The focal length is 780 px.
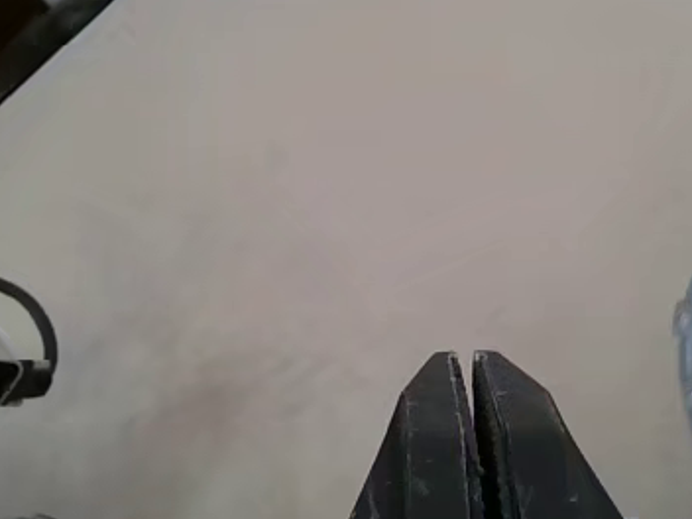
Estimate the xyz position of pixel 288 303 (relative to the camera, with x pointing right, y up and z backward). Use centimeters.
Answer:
(-2.3, -1.7, -31.9)

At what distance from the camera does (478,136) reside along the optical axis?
0.32 m

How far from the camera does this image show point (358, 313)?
292 millimetres

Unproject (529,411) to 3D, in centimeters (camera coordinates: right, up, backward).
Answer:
(2.0, -1.6, -8.2)

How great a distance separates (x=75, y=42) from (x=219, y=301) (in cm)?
41.7

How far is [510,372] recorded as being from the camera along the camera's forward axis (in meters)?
0.09

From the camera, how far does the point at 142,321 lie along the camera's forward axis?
36.4 cm

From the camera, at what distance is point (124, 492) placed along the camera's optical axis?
0.989ft

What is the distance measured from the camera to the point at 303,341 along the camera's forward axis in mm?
300

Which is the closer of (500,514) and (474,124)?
(500,514)

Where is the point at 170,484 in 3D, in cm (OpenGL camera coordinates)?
(-6.5, -8.3, -29.1)

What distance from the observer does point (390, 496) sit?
0.07 metres

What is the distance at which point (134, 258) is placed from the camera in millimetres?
399

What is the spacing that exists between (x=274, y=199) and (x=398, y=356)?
128mm

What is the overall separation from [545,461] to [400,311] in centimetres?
20.7

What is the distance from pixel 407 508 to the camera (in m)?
0.07

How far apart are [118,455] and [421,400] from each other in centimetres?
25.8

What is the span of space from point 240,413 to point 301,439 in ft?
0.11

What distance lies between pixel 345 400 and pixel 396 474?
0.20m
